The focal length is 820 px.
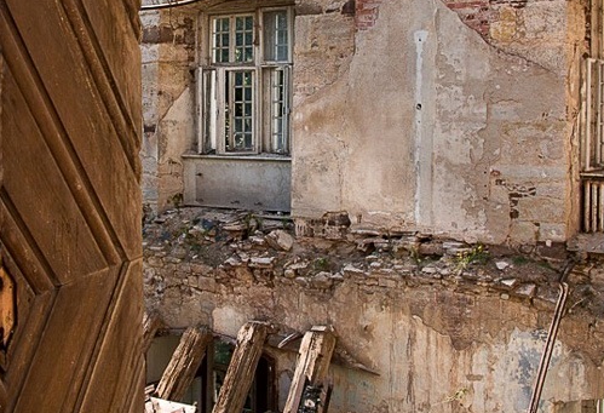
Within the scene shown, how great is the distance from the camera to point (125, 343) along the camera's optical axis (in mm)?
1791

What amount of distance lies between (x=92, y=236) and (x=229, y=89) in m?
8.11

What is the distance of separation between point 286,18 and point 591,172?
11.9 feet

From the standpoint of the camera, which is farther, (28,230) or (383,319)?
(383,319)

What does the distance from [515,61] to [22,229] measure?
6645 mm

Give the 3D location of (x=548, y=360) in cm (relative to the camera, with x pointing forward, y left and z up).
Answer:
(707, -204, -126)

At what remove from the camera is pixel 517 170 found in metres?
7.47

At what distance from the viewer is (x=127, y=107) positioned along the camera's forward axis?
177 cm

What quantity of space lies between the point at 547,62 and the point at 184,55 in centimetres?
424

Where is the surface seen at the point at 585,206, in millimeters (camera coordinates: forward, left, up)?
(7666, -2570, 10)

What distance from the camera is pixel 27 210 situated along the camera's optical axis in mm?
1312

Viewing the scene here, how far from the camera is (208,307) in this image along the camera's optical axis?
863cm

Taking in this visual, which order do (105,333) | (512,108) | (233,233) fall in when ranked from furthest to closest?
(233,233) > (512,108) > (105,333)

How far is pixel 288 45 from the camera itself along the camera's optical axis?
29.9 ft

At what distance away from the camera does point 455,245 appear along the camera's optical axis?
25.6 feet

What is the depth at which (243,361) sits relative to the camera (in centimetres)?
788

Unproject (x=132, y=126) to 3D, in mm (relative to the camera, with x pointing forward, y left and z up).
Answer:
(1821, 382, 179)

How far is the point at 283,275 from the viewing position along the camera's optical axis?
26.9ft

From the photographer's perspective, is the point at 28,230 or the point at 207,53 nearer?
the point at 28,230

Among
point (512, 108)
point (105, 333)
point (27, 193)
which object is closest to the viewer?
point (27, 193)

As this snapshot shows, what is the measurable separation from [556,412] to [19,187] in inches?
270

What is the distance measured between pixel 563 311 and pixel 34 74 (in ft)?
21.3
